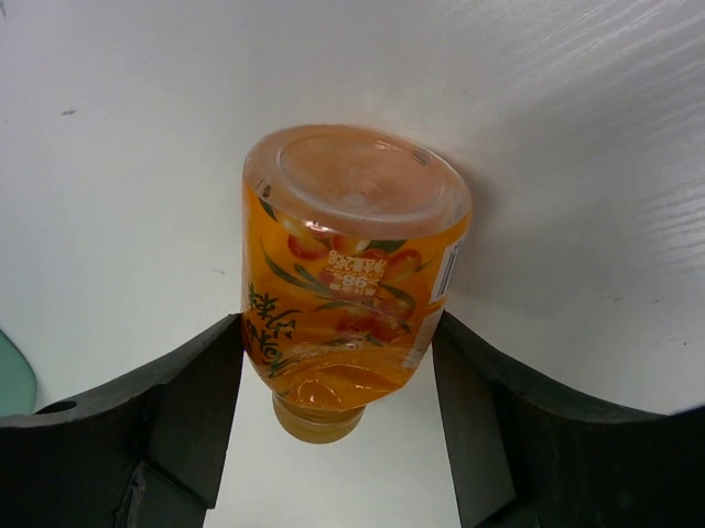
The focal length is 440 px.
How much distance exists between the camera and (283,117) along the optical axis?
0.160 metres

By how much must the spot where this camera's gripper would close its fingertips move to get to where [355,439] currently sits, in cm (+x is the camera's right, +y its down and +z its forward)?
(0.6, 7.1, 7.7)

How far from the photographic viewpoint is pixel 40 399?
39.0cm

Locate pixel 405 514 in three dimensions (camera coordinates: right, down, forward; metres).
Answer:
(0.028, 0.135, 0.236)

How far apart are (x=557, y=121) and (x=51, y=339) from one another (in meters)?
0.365

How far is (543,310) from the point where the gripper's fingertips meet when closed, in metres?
0.071

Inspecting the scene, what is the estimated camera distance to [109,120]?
19.9 cm

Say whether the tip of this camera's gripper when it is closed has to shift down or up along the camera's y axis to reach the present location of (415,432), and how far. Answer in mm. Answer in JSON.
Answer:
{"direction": "down", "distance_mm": 59}

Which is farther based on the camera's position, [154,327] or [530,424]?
[154,327]

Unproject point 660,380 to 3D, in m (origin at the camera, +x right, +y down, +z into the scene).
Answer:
(0.103, 0.038, 0.145)

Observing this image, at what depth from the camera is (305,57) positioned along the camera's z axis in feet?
0.482

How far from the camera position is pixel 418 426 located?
0.202 meters

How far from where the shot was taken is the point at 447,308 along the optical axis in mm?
167

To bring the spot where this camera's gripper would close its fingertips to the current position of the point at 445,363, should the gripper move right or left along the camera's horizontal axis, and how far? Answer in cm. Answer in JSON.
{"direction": "right", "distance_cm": 3.1}

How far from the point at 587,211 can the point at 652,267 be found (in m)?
0.026

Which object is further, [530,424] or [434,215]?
[434,215]

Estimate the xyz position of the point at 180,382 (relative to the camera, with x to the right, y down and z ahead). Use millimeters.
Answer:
(-37, 25, 93)

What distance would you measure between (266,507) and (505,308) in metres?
0.240

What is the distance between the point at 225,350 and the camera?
123mm

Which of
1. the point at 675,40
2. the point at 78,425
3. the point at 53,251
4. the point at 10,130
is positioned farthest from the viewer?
the point at 53,251

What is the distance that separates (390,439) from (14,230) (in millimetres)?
268

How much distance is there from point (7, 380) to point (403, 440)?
35.4cm

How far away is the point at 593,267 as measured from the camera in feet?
0.452

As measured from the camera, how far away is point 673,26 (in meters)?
0.105

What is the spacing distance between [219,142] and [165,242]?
2.76 inches

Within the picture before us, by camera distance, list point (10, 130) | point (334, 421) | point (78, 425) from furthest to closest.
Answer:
point (10, 130) → point (334, 421) → point (78, 425)
